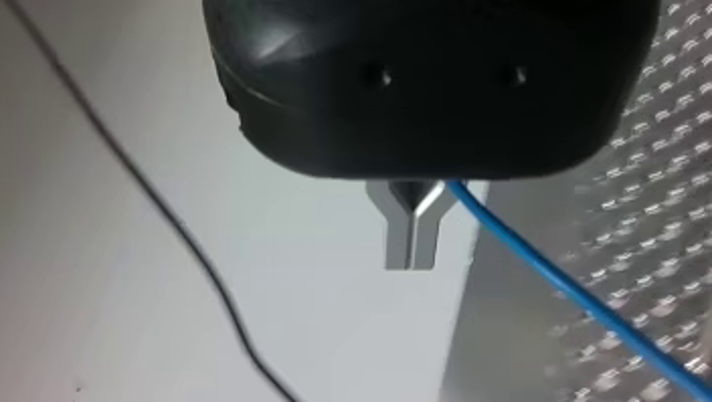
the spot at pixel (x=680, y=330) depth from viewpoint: 27.2 cm
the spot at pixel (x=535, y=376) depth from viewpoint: 28.1 cm
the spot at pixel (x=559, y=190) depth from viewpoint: 32.8 cm
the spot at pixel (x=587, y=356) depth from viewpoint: 27.9 cm
